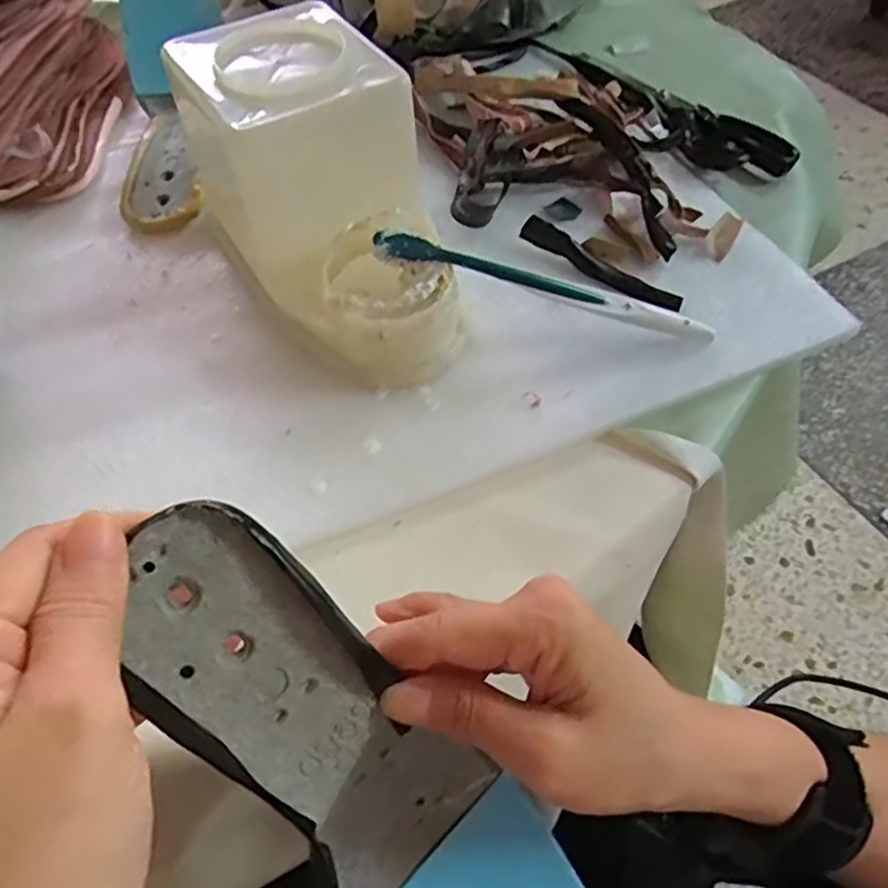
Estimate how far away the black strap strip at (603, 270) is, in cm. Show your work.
Opposite edges: (524, 224), (679, 312)
True size parallel to the image plane: about 10.5 cm
Size in pixels = sqrt((679 - 524)^2 + (312 - 224)^2) = 178 px
Focal length: about 690 px
Distance = focal length * true size / size in pixels = 690 * 10.5 / 178 = 40.7 cm
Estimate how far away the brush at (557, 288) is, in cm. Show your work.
Opposite edges: (372, 239), (713, 330)
True size parallel to the image plane: about 18.6 cm
Size in pixels = sqrt((713 - 372)^2 + (330 - 239)^2) = 353 px
Distance = focal length * true size / size in pixels = 690 * 18.6 / 353 = 36.4 cm
